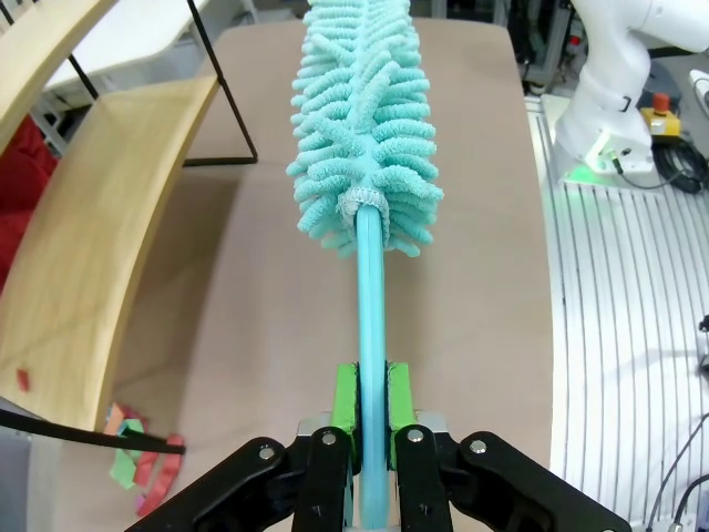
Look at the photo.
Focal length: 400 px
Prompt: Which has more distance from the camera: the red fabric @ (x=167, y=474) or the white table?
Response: the white table

